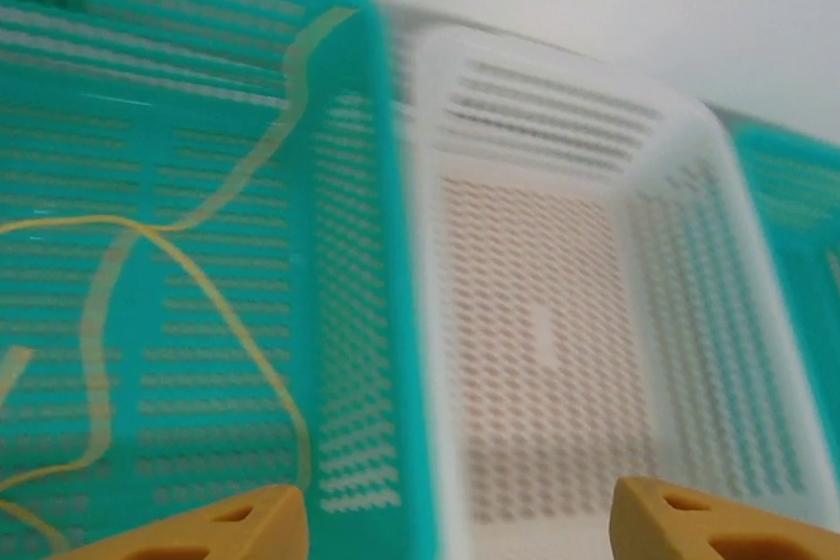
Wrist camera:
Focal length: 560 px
Q: Which sideways direction, as seen in the image, moves the gripper toward the teal basket at (152, 81)?
A: left
Q: I need the image direction: is the teal basket at (152, 81) up or down from the white basket at (607, 337) in this shot?
A: up
Q: For a robot that picked up the white basket at (607, 337), which way would it carry it to reach the teal basket at (152, 81), left or right in the frame?
A: left
